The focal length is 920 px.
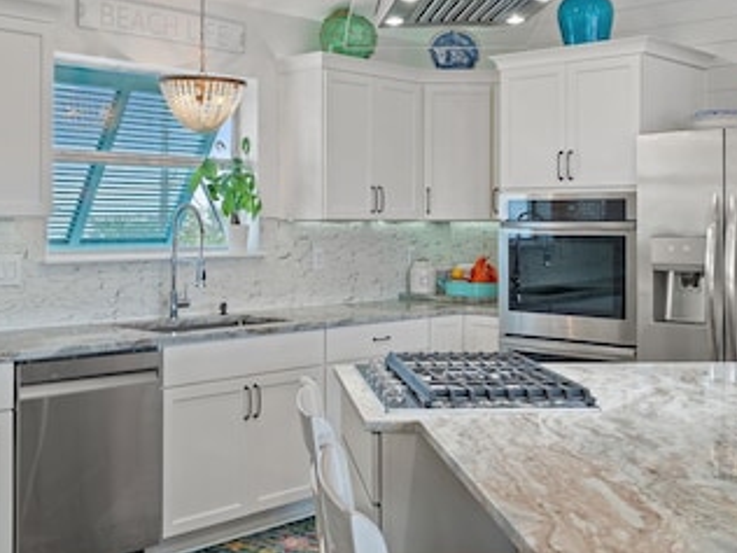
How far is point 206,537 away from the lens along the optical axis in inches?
156

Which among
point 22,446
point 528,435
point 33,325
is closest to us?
point 528,435

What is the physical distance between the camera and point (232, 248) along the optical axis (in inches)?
185

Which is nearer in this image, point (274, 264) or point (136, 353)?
point (136, 353)

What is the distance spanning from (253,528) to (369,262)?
1771 millimetres

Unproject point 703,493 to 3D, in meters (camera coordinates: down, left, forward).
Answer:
(0.34, -0.52, 1.50)

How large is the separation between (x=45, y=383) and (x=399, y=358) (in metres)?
1.43

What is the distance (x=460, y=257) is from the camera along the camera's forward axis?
18.4 feet

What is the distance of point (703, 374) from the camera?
2620 millimetres

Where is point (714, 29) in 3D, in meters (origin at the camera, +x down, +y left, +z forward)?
(-1.24, -1.72, 4.60)

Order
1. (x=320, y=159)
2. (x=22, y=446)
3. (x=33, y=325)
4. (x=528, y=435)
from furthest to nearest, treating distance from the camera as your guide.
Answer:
(x=320, y=159) > (x=33, y=325) > (x=22, y=446) > (x=528, y=435)

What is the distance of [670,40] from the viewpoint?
4.75 meters

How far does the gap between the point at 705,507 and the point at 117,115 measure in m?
3.53

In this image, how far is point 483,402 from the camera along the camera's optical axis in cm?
211

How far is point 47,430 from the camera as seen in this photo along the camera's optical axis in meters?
3.28

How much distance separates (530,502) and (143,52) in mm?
3416

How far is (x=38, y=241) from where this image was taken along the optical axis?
3909 millimetres

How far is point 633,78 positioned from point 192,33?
6.93 ft

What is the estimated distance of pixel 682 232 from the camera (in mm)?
3944

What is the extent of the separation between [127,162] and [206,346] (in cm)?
111

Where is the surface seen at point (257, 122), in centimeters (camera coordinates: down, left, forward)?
(-81, 58, 476)

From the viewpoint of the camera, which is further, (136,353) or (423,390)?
(136,353)
